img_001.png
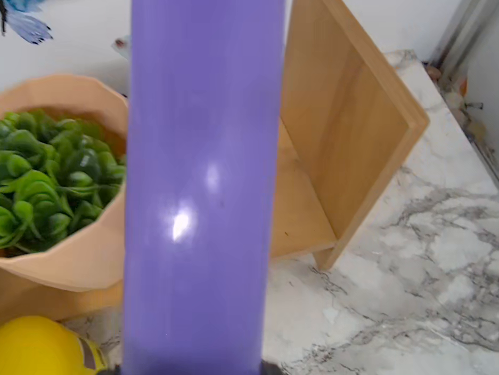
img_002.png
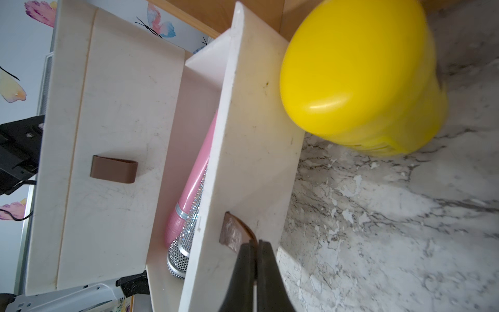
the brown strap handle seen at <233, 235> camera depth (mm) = 103
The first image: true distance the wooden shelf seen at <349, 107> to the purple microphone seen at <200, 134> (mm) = 206
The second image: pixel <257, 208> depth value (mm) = 131
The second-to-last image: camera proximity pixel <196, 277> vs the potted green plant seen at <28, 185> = pixel <196, 277>
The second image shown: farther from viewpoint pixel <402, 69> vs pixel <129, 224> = pixel <129, 224>
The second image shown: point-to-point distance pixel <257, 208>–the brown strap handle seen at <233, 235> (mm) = 32
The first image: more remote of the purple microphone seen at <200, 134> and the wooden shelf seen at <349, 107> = wooden shelf
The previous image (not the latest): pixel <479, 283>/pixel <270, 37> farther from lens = pixel <479, 283>
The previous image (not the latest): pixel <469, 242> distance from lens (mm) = 423
